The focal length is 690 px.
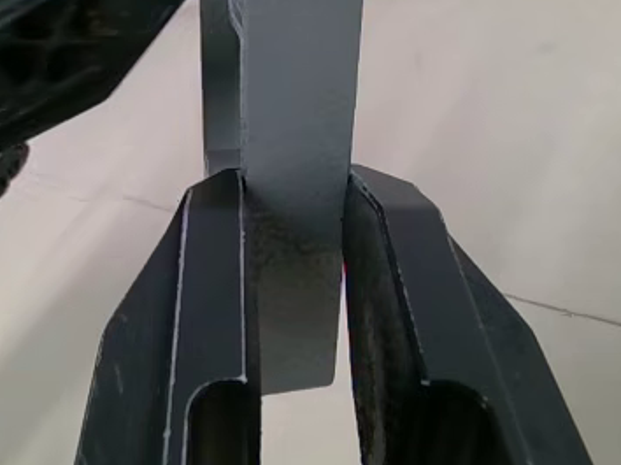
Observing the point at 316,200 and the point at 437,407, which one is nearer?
the point at 437,407

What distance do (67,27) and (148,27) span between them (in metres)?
0.01

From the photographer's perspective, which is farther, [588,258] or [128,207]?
[128,207]

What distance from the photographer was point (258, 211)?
3.66 inches

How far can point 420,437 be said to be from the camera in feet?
0.22

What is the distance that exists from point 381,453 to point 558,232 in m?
0.23

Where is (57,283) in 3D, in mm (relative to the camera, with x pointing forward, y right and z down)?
(429, -159, 32)

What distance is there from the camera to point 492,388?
65 mm

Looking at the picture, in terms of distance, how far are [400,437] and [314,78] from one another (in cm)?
4.3

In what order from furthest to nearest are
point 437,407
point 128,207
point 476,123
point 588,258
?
1. point 128,207
2. point 476,123
3. point 588,258
4. point 437,407

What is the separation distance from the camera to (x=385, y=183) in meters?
0.09

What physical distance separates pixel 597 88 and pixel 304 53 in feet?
0.90

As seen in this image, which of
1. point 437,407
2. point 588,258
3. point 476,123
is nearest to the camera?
point 437,407

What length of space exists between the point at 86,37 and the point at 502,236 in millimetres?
221

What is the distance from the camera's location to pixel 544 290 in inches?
10.71

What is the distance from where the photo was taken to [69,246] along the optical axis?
452 mm

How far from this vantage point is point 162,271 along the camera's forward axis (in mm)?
75

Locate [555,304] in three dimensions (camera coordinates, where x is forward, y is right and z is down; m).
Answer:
(0.267, 0.089, 0.026)

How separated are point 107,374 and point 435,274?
3.4 centimetres

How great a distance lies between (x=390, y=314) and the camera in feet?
0.23

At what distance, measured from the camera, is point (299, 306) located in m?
0.10

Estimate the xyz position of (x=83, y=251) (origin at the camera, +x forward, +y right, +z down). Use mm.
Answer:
(439, -145, 13)

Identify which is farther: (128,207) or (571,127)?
(128,207)
